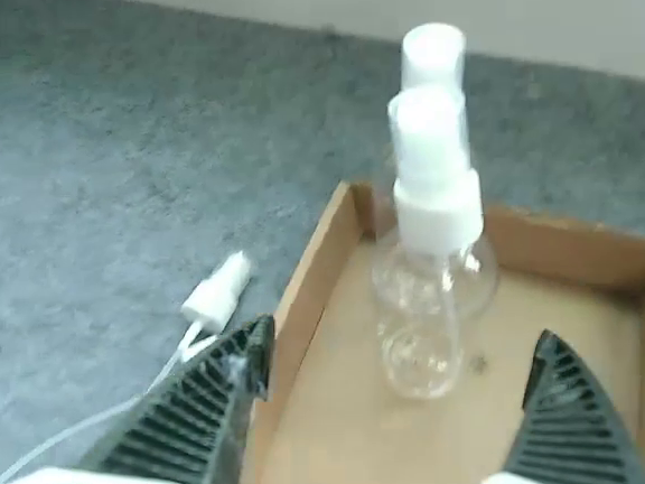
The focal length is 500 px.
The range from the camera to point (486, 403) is 21.9 cm.
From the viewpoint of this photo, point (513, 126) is 31.5 cm away.
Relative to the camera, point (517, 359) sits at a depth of 22.9 cm.
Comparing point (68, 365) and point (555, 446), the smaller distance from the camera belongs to point (555, 446).
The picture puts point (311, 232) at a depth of 28.5 cm.
